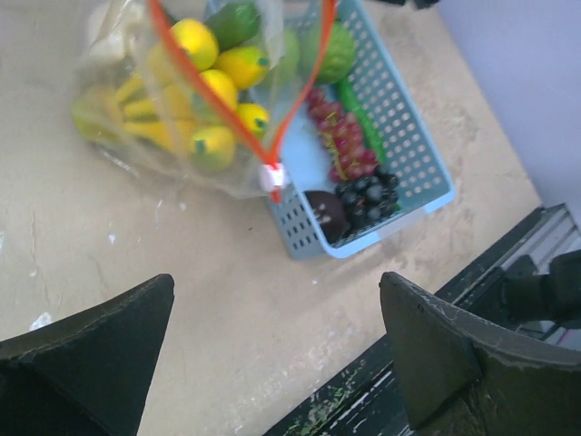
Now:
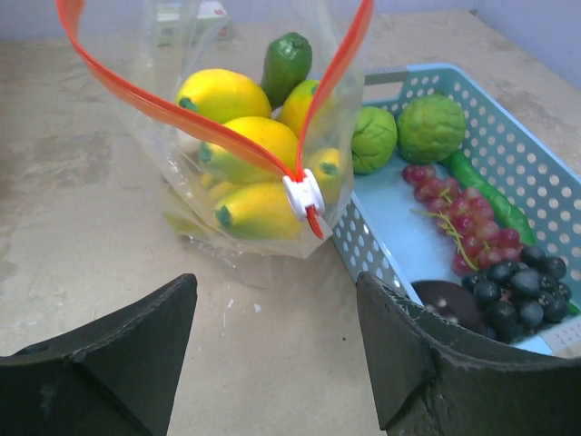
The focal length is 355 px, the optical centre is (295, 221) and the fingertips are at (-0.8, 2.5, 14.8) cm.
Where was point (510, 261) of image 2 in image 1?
[367, 175]
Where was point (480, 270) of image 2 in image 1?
[347, 180]
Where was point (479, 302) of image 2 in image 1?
[344, 205]
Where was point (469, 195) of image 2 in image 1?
[348, 120]
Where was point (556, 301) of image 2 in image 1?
[388, 204]
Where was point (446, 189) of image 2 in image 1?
[332, 113]
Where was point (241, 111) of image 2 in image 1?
[209, 64]
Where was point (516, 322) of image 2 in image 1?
[364, 219]
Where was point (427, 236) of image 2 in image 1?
[312, 149]
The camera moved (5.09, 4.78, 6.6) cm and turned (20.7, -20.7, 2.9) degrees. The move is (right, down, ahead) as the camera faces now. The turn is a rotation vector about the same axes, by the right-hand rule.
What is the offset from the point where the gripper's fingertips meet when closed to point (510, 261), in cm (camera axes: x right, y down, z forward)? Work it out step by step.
In image 1: (367, 175)
Lens distortion: small
Without the rotation = (367, 175) rotated by (-20.7, 20.7, -2.9) degrees = (523, 302)
Disparity in y = 302 - 261 = 41 px
Pixels from centre = 302 - 221 = 81 px
Depth = (focal length * move down - pixels from centre * move ahead) / disparity = (355 * 4.78 - 81 * 6.6) / 41 = (1696.9 - 534.6) / 41 = 1162.3 / 41 = 28.3 cm
Right of the camera ≈ 17.4 cm
Down from the camera ≈ 3.2 cm
Offset = (right, down, depth) - fingertips = (17.4, 3.2, 28.3) - (-0.8, 2.5, 14.8) = (18.2, 0.7, 13.5) cm
Between the fingers? no
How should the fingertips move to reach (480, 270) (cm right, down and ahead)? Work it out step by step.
In image 1: (347, 180)
Lens distortion: small
Without the rotation = (347, 180) rotated by (-20.7, 20.7, -2.9) degrees = (498, 308)
Disparity in y = 308 - 270 = 38 px
Pixels from centre = 308 - 221 = 87 px
Depth = (focal length * move down - pixels from centre * move ahead) / disparity = (355 * 4.78 - 87 * 6.6) / 38 = (1696.9 - 574.2) / 38 = 1122.7 / 38 = 29.5 cm
Right of the camera ≈ 15.6 cm
Down from the camera ≈ 4.2 cm
Offset = (right, down, depth) - fingertips = (15.6, 4.2, 29.5) - (-0.8, 2.5, 14.8) = (16.4, 1.7, 14.7) cm
Between the fingers? no
